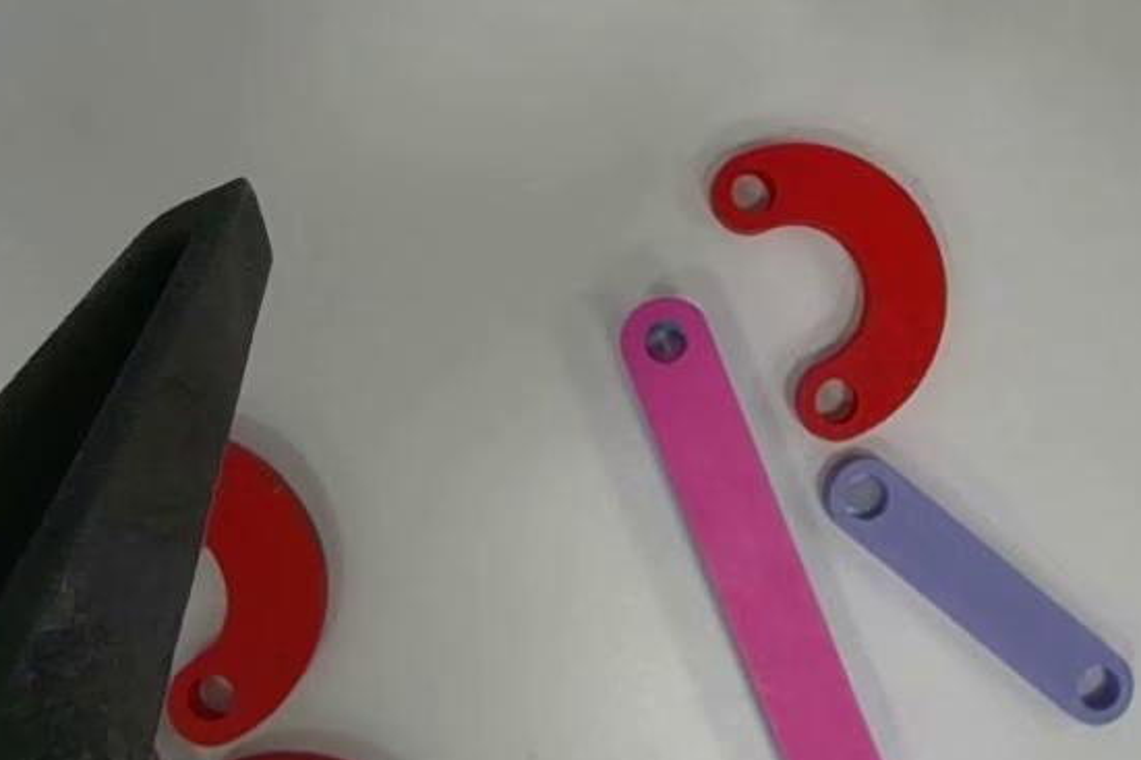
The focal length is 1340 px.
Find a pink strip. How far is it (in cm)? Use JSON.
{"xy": [754, 572], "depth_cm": 29.3}
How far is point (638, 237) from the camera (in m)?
0.30
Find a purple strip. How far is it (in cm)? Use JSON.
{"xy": [978, 587], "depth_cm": 30.5}
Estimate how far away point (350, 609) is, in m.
0.29
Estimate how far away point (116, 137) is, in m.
0.29
